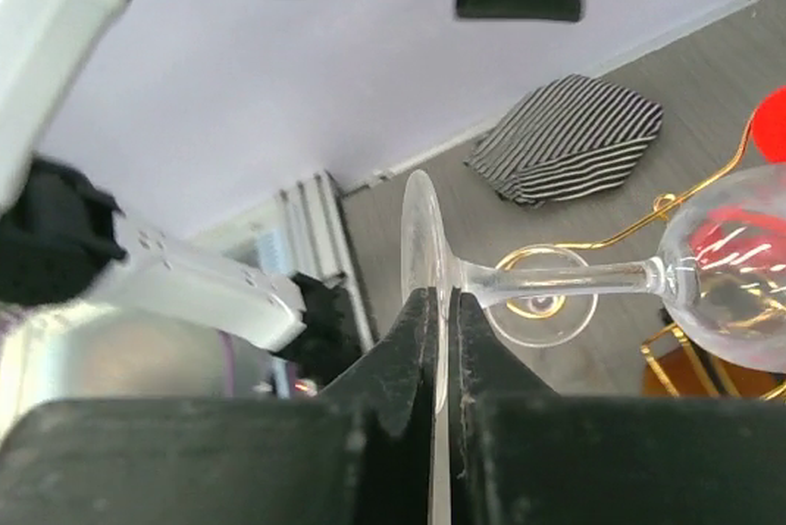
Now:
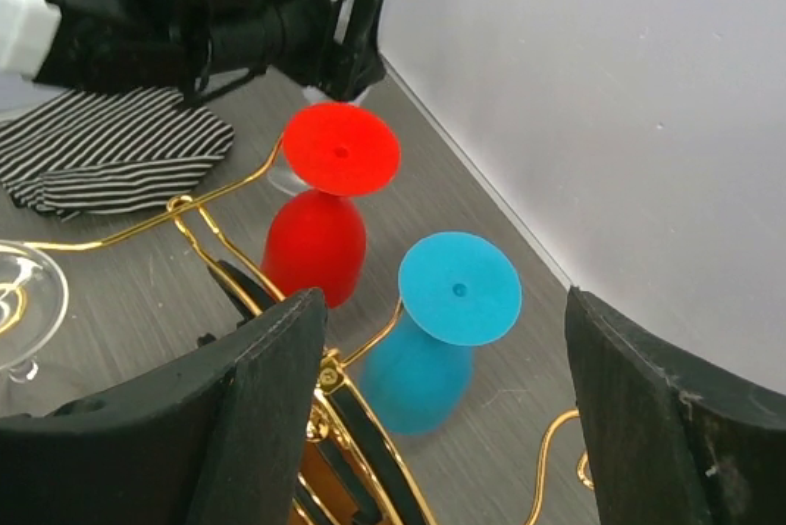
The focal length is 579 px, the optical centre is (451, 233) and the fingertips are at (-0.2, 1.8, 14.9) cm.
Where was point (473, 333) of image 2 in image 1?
out of view
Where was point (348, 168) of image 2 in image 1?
out of view
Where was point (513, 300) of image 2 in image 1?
out of view
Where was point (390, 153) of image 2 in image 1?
out of view
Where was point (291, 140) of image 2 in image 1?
[761, 129]
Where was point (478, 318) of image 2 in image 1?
out of view
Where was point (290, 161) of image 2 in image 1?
[761, 149]
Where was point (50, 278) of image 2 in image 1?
[581, 274]
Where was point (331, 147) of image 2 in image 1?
out of view
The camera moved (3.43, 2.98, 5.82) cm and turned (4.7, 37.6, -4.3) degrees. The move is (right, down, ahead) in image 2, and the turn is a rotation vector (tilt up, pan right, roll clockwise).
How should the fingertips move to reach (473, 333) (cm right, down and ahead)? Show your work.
Match in image 1: out of view, so can't triangulate
Estimated depth ≈ 32.8 cm
Right of the camera = (x - centre x) * depth / focal length = (473 - 451) * 32.8 / 579 = 1.2 cm
Down from the camera = (y - centre y) * depth / focal length = (333 - 233) * 32.8 / 579 = 5.7 cm
From the fingertips = (right, down, depth) - fingertips = (1.2, 5.7, 32.8) - (-0.2, 1.8, 14.9) = (1.4, 3.9, 17.9) cm
Between the fingers? no
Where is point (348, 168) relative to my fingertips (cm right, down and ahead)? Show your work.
Match in image 1: out of view, so can't triangulate
Estimated depth ≈ 36.6 cm
Right of the camera = (x - centre x) * depth / focal length = (348 - 451) * 36.6 / 579 = -6.5 cm
Down from the camera = (y - centre y) * depth / focal length = (168 - 233) * 36.6 / 579 = -4.1 cm
From the fingertips = (right, down, depth) - fingertips = (-6.5, -4.1, 36.6) - (-0.2, 1.8, 14.9) = (-6.3, -5.9, 21.7) cm
Between the fingers? no
